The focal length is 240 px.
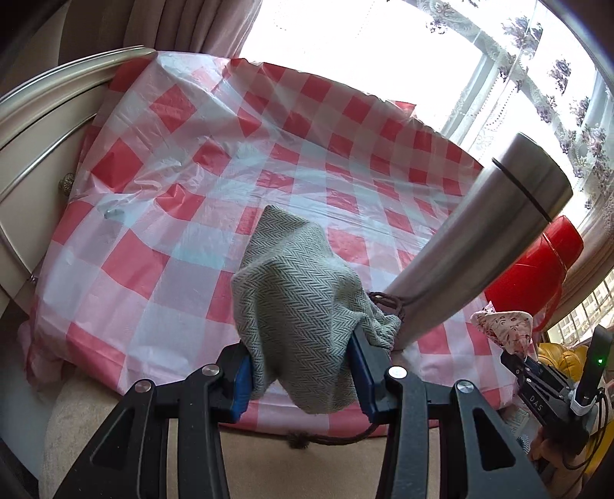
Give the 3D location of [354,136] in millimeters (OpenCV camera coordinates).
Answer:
(125, -311, 505)

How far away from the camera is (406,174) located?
539 millimetres

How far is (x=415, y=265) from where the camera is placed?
0.179 meters

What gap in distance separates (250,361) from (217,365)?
16mm

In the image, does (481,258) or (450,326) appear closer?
(481,258)

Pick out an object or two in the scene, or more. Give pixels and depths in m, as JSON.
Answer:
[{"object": "tabletop", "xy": [184, 246], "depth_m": 0.228}, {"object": "grey-green herringbone drawstring pouch", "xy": [296, 311], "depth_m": 0.091}]

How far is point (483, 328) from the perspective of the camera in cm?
18.9

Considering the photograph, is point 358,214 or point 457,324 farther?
point 358,214

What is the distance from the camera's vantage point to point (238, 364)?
0.266ft

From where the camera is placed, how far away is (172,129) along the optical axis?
0.245 metres

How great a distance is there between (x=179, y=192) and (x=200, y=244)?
93 mm

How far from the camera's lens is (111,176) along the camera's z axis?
196 millimetres

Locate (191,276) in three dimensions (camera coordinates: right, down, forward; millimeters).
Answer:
(-107, 11, 210)

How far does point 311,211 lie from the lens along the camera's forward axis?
33.2cm

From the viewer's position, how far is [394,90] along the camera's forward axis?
48.9cm

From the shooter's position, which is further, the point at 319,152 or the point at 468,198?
the point at 319,152

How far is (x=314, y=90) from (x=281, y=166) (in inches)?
9.34

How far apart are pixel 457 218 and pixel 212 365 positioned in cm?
16.8
